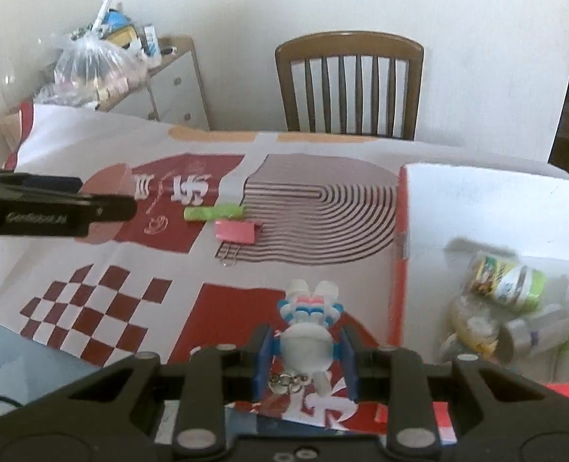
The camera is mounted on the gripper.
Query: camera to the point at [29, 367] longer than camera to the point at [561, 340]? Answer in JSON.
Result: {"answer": true}
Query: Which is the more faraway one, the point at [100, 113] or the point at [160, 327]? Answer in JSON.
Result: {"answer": "point at [100, 113]"}
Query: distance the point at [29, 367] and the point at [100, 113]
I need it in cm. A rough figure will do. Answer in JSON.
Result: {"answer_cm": 59}
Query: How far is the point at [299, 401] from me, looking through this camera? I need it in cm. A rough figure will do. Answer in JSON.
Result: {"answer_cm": 29}
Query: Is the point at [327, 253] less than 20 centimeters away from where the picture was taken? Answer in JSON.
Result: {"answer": false}
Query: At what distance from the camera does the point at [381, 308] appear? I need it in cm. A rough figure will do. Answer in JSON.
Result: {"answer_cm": 35}
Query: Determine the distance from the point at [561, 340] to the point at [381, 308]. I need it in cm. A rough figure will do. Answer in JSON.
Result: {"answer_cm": 18}
